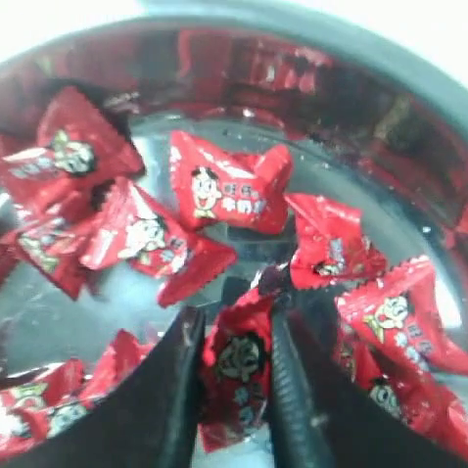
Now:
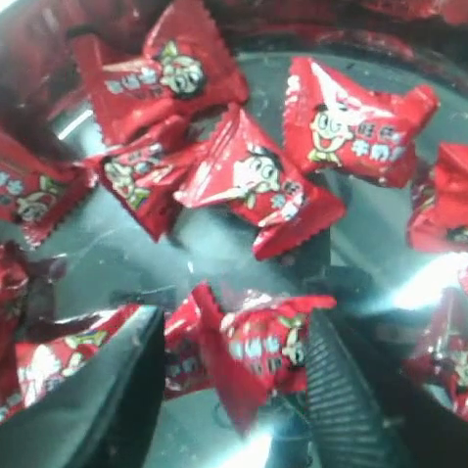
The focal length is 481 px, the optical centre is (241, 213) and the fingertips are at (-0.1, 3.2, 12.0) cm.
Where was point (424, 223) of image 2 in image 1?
[298, 262]
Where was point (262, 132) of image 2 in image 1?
[149, 198]
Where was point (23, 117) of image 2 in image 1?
out of view
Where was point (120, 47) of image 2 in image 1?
[26, 135]
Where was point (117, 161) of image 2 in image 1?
[27, 235]
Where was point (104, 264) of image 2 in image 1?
[37, 324]
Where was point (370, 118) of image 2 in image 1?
[232, 179]
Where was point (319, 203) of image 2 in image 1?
[206, 253]
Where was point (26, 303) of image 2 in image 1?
out of view
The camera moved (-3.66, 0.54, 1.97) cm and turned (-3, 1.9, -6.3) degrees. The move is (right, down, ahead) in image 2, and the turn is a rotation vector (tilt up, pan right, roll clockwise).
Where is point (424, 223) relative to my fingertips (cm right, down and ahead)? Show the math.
Match in image 1: (298, 262)
Lens distortion: small
With the camera's turn undone = (298, 262) rotated by (3, -1.9, 6.3) degrees = (277, 242)
Shift in x = 277 − 424 = -147 px
Pixels from centre = 277 − 241 = 36 px
Depth = (focal length × move right − pixels from centre × move ahead) ÷ shift = (481 × (-3.66) − 36 × 1.97) ÷ (-147) = (-1760.46 − 70.92) ÷ (-147) = -1831.38 ÷ (-147) = 12.5 cm
Right of the camera = (x − centre x) × depth ÷ focal length = (424 − 241) × 12.5 ÷ 481 = 4.8 cm
Down from the camera = (y − centre y) × depth ÷ focal length = (223 − 213) × 12.5 ÷ 481 = 0.3 cm
From the fingertips = (right, down, depth) − fingertips = (4.8, 0.3, 12.5) − (-0.1, 3.2, 12.0) = (4.9, -2.9, 0.5) cm
Between the fingers? no
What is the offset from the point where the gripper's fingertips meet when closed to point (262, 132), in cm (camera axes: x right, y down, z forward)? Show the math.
Match in image 1: (149, 198)
Lens distortion: small
With the camera's turn undone = (149, 198) rotated by (3, -1.9, 6.3) degrees = (136, 162)
Shift in x = 136 − 262 = -126 px
Pixels from centre = 136 − 241 = -105 px
Depth = (focal length × move right − pixels from centre × move ahead) ÷ shift = (481 × (-3.66) − (-105) × 1.97) ÷ (-126) = (-1760.46 − (-206.85)) ÷ (-126) = -1553.61 ÷ (-126) = 12.3 cm
Right of the camera = (x − centre x) × depth ÷ focal length = (262 − 241) × 12.3 ÷ 481 = 0.5 cm
Down from the camera = (y − centre y) × depth ÷ focal length = (132 − 213) × 12.3 ÷ 481 = -2.1 cm
From the fingertips = (right, down, depth) − fingertips = (0.5, -2.1, 12.3) − (-0.1, 3.2, 12.0) = (0.6, -5.3, 0.3) cm
Between the fingers? no
